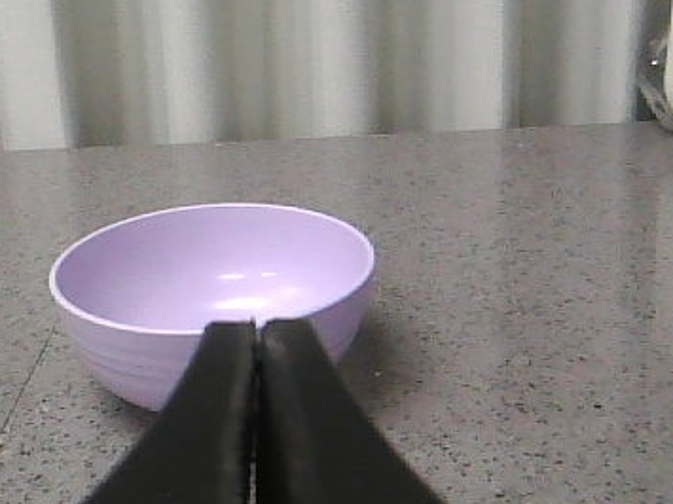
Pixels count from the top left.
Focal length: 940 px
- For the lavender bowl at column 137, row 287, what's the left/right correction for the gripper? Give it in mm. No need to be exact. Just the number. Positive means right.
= -54
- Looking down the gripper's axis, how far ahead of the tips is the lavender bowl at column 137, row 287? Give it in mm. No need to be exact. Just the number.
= 276
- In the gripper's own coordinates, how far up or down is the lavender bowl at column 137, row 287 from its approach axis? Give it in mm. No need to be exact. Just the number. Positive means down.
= 139
